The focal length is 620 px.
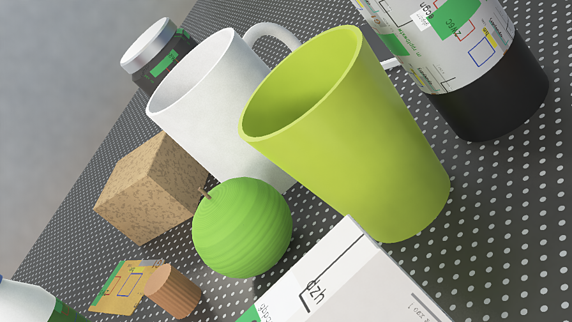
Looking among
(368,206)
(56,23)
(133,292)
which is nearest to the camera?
(368,206)

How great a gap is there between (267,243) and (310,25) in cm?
36.3

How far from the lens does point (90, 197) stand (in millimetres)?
803

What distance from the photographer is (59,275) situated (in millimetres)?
683

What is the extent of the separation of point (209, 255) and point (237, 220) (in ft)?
0.100

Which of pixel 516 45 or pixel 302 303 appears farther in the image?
pixel 516 45

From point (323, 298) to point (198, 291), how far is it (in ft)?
0.823

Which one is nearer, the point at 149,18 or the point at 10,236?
the point at 10,236

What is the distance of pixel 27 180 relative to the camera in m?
0.941

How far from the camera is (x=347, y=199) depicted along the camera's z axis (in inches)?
12.56

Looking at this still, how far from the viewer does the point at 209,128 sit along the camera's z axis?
43.5 cm

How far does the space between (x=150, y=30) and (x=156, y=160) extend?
0.527 feet

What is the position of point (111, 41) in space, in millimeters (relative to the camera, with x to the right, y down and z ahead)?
(-322, -221, 1147)

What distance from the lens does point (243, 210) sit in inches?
14.82

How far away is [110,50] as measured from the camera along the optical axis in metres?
1.139

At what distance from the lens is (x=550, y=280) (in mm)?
260

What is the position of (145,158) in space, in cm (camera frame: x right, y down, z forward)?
(-12.6, -0.3, 55.5)
